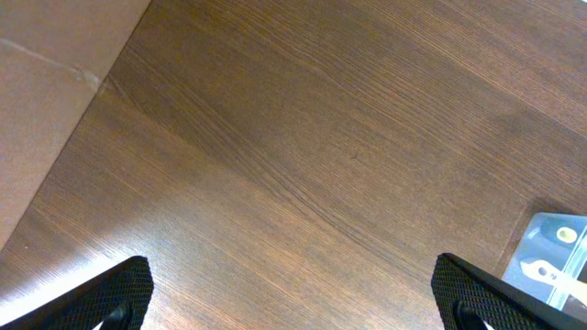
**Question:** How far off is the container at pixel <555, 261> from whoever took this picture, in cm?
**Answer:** about 37.2 centimeters

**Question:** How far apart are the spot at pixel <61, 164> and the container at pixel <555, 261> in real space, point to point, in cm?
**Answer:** about 67.9 centimeters

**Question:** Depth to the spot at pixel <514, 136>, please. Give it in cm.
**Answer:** about 38.2 centimeters

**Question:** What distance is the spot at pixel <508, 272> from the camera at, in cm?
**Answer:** about 37.9 centimeters

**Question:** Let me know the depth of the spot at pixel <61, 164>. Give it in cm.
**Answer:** about 42.6 centimeters

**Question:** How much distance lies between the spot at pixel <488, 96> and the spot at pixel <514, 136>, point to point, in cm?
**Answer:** about 6.1 centimeters

